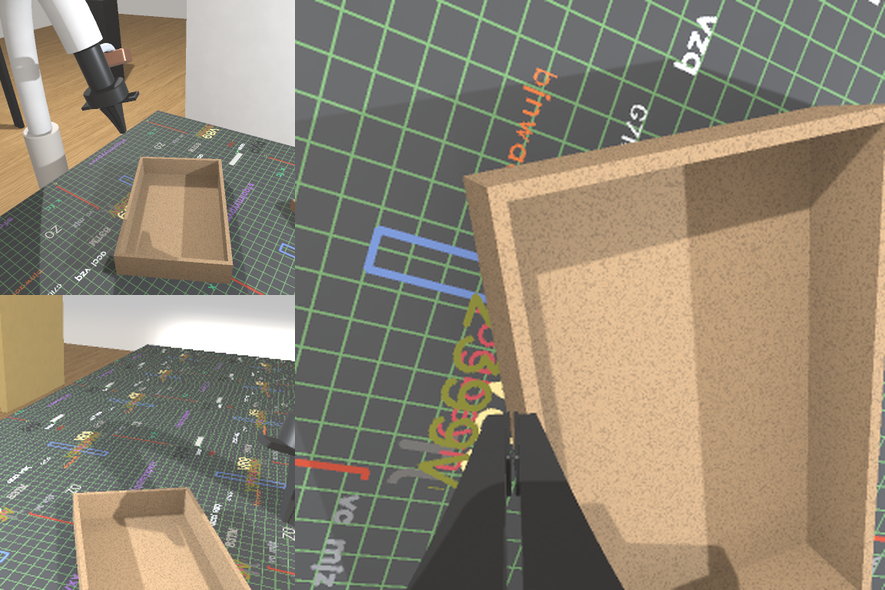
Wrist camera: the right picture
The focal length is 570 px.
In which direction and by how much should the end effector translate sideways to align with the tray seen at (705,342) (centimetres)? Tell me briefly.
My estimate is 9.1 centimetres right.
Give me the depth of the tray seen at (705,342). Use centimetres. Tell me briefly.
Estimated at 26.7 centimetres.
